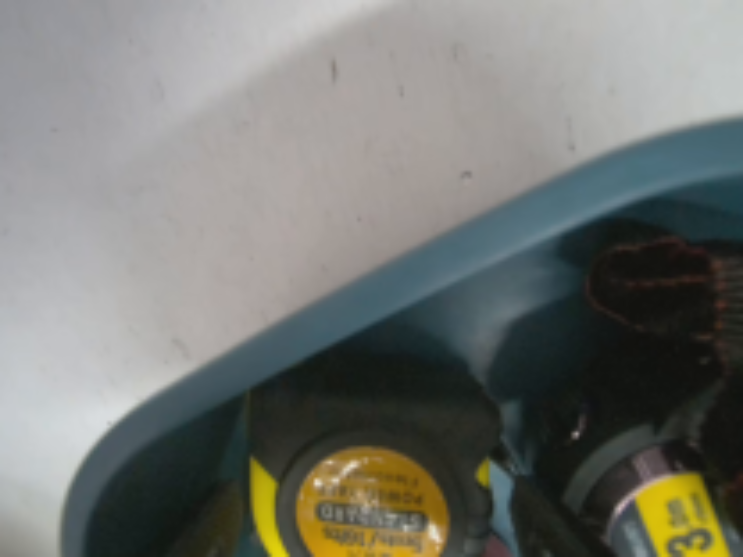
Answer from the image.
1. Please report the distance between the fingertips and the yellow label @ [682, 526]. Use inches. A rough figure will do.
3 inches
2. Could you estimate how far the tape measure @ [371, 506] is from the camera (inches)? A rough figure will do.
3 inches
